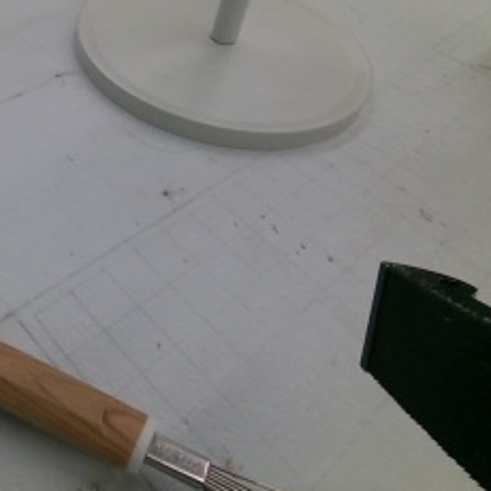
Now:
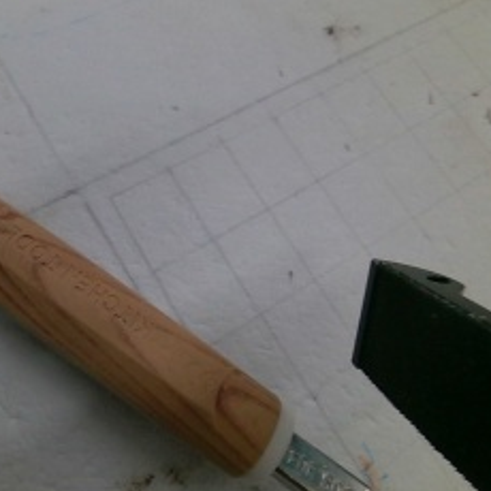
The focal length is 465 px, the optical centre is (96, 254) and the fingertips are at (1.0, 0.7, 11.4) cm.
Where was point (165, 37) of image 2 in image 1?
[61, 213]
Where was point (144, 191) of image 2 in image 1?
[56, 307]
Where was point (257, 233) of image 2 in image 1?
[133, 323]
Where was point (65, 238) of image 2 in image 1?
[7, 342]
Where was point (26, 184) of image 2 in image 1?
out of view
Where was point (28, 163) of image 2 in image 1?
out of view
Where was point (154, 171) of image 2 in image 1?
[62, 294]
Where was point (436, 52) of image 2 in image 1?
[234, 196]
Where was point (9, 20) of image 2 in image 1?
out of view
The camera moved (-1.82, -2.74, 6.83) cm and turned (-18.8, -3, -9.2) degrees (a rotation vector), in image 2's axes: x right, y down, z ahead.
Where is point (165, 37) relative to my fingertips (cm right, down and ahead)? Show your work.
Match in image 1: (61, 213)
Lens distortion: small
With the camera's turn undone = (61, 213) rotated by (18.8, 3, 9.2) degrees = (104, 46)
Disparity in x = 104 − 165 = -61 px
Pixels from centre = 104 − 96 = 8 px
Depth = (focal length × move right − pixels from centre × move ahead) / disparity = (465 × (-1.82) − 8 × 6.83) / (-61) = (-846.3 − 54.64) / (-61) = -900.94 / (-61) = 14.8 cm
Right of the camera = (x − centre x) × depth / focal length = (165 − 96) × 14.8 / 465 = 2.2 cm
Down from the camera = (y − centre y) × depth / focal length = (37 − 254) × 14.8 / 465 = -6.9 cm
From the fingertips = (right, down, depth) − fingertips = (2.2, -6.9, 14.8) − (1.0, 0.7, 11.4) = (1.2, -7.6, 3.4) cm
Between the fingers? no
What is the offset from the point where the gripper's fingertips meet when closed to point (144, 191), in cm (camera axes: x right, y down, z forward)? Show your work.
Match in image 1: (56, 307)
Lens distortion: small
With the camera's turn undone = (56, 307) rotated by (18.8, 3, 9.2) degrees = (84, 148)
Disparity in x = 84 − 144 = -60 px
Pixels from centre = 84 − 96 = -12 px
Depth = (focal length × move right − pixels from centre × move ahead) / disparity = (465 × (-1.82) − (-12) × 6.83) / (-60) = (-846.3 − (-81.96)) / (-60) = -764.34 / (-60) = 12.7 cm
Right of the camera = (x − centre x) × depth / focal length = (144 − 96) × 12.7 / 465 = 1.3 cm
Down from the camera = (y − centre y) × depth / focal length = (191 − 254) × 12.7 / 465 = -1.7 cm
From the fingertips = (right, down, depth) − fingertips = (1.3, -1.7, 12.7) − (1.0, 0.7, 11.4) = (0.3, -2.4, 1.3) cm
Between the fingers? no
